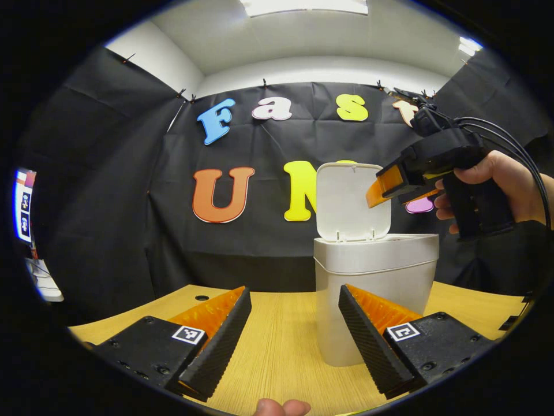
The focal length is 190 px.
1. Is it the surface at 393,132 or the desktop at 281,346 that's farther from the camera?
surface at 393,132
2. How far is the surface at 393,132 away from the desktop at 281,346 in inches?
43.7
3. Which is farther out, the surface at 349,179 or the surface at 163,104?
surface at 163,104
4. Hey, which is nearer the camera, the surface at 234,166 or the surface at 340,233?
surface at 340,233
5. Is the surface at 253,253 nearer than 21 in to the camera or not?
no
6. How far into the scene is the surface at 261,261, counting from the camera in inches?
27.9
